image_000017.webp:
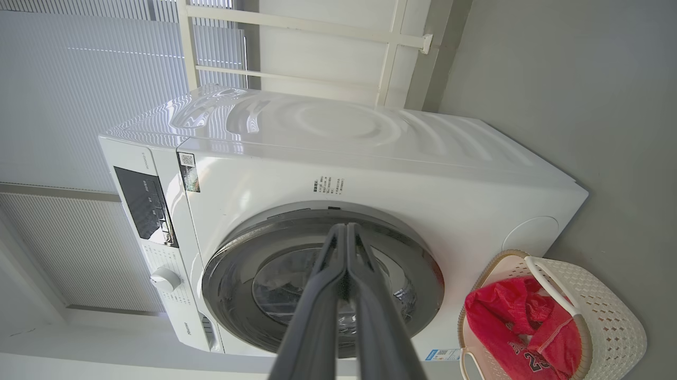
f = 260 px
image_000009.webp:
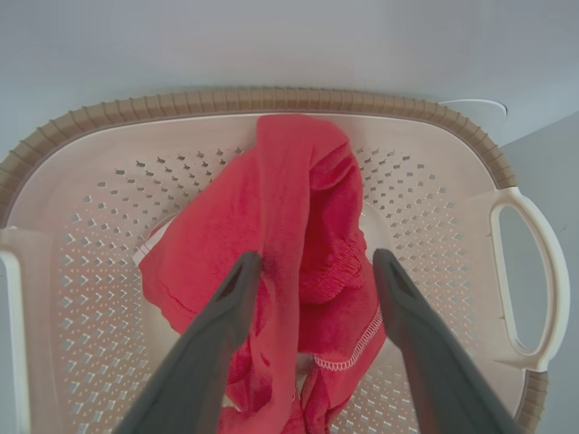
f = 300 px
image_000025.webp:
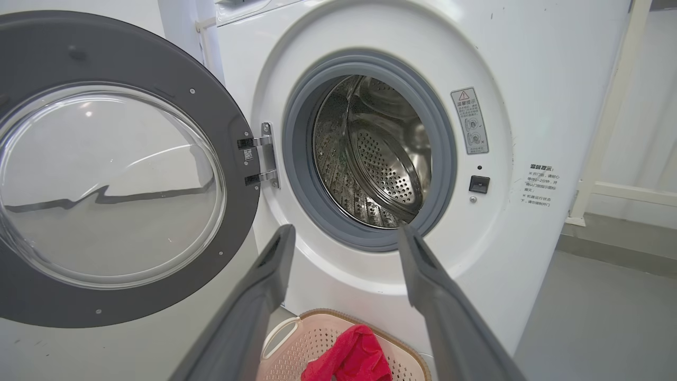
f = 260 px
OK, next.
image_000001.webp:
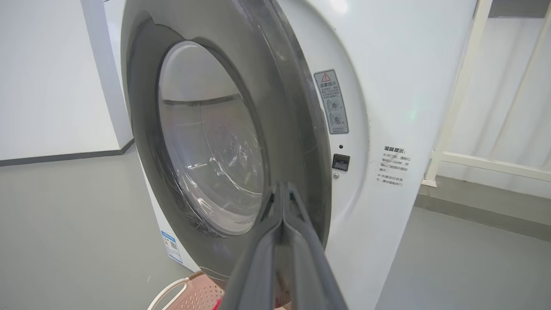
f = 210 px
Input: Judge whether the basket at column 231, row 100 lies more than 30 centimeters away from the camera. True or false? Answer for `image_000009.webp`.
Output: False
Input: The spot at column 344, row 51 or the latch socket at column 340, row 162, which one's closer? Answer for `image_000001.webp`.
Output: The spot at column 344, row 51
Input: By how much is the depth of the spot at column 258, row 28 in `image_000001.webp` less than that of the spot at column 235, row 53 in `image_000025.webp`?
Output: 34.0 centimeters
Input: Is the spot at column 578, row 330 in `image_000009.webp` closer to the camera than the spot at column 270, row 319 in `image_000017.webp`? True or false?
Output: True
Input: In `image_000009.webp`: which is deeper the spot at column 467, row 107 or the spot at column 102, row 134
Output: The spot at column 467, row 107
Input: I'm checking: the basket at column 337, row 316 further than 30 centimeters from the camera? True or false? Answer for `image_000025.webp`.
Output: True
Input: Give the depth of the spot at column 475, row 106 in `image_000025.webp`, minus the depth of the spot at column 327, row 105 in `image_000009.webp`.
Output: 14.8 centimeters
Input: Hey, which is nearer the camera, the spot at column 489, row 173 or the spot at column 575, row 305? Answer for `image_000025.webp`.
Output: The spot at column 489, row 173
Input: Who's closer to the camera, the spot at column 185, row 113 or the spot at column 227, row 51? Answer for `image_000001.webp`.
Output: The spot at column 227, row 51
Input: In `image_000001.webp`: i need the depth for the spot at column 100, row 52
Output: Approx. 130.8 centimeters
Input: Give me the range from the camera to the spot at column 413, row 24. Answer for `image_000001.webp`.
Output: Approx. 19.2 centimeters
